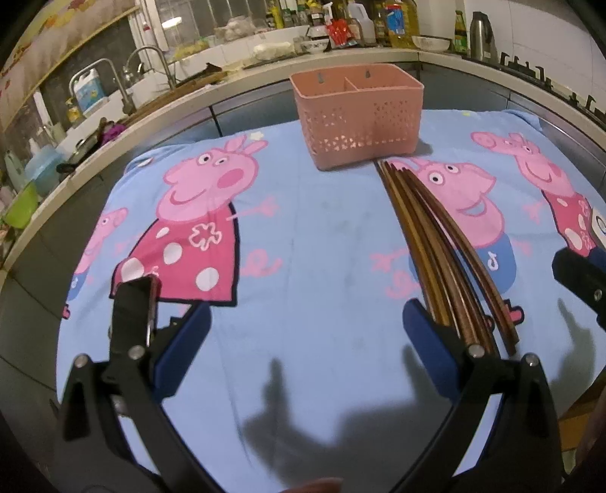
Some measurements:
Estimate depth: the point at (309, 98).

I'd say 21.8 centimetres.

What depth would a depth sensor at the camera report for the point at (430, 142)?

Somewhere near 31.7 centimetres.

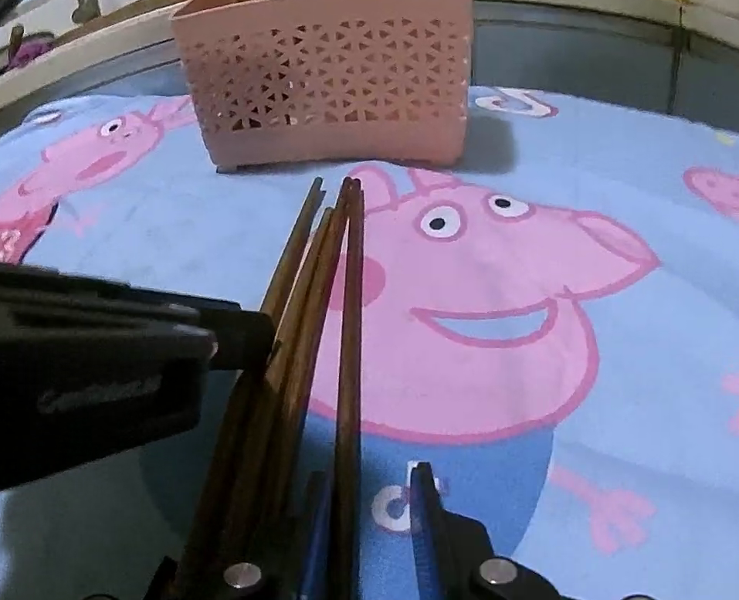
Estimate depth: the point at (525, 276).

I'd say 18.1 centimetres.

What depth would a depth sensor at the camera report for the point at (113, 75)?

Somewhere near 55.0 centimetres.

